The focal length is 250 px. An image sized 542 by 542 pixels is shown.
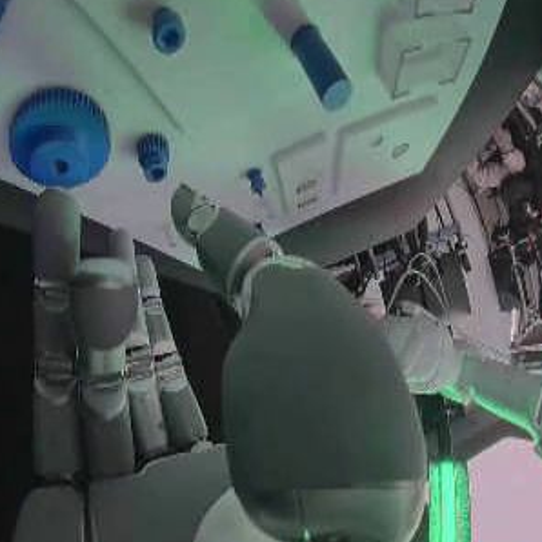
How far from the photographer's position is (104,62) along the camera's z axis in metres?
0.091

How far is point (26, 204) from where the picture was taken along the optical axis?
134mm

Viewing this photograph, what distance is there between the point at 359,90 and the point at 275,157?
0.292ft

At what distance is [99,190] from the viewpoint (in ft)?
0.523

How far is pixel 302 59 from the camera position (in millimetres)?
118

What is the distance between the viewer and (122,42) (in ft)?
0.267

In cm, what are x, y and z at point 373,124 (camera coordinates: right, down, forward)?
(10.3, -11.3, 22.0)

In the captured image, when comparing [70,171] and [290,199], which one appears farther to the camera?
[290,199]

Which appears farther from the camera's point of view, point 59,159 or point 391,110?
point 391,110

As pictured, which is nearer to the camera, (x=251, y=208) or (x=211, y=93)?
(x=211, y=93)

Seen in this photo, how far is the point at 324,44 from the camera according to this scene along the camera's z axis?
11.3cm

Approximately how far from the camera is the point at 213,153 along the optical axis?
0.189 metres

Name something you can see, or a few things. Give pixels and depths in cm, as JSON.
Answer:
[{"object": "blue gear", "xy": [59, 139], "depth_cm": 9.0}]

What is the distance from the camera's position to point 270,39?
116mm

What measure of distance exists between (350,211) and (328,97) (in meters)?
0.327

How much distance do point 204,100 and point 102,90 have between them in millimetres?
61

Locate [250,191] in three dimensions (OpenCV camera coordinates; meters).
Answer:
(-0.021, -0.068, 0.260)

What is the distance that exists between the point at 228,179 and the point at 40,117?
6.40 inches
